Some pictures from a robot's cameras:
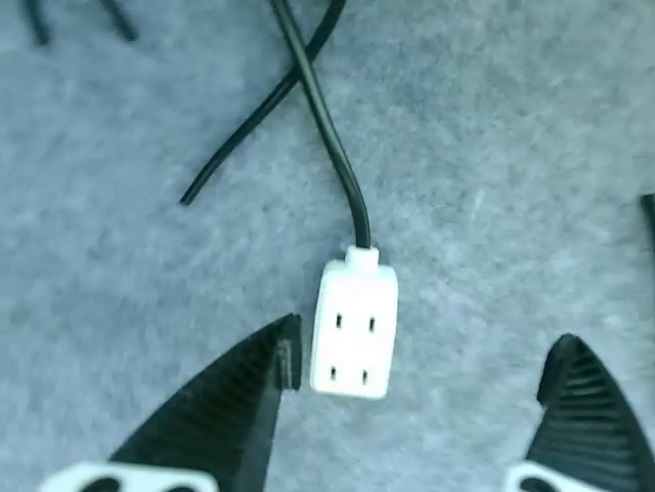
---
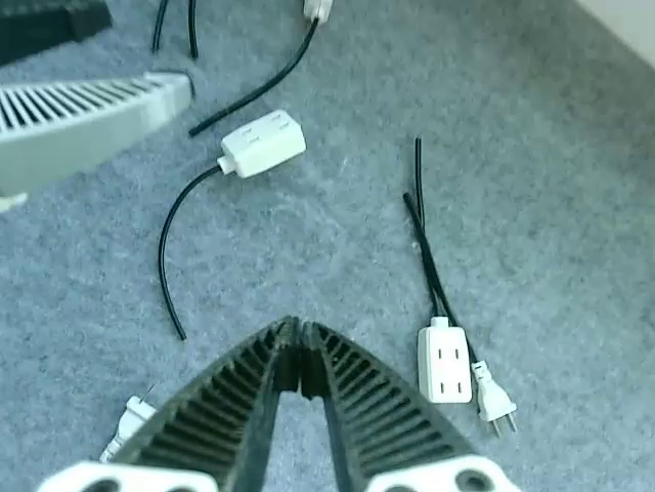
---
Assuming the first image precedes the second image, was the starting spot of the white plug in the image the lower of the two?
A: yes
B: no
A
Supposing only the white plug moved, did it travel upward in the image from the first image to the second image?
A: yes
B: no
A
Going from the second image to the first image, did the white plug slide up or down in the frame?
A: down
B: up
A
